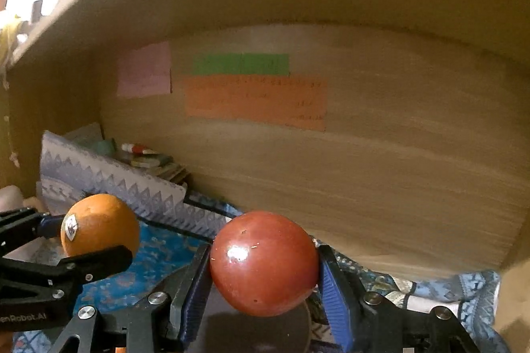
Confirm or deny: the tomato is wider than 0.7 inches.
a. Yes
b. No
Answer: a
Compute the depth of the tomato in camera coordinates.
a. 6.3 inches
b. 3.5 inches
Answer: b
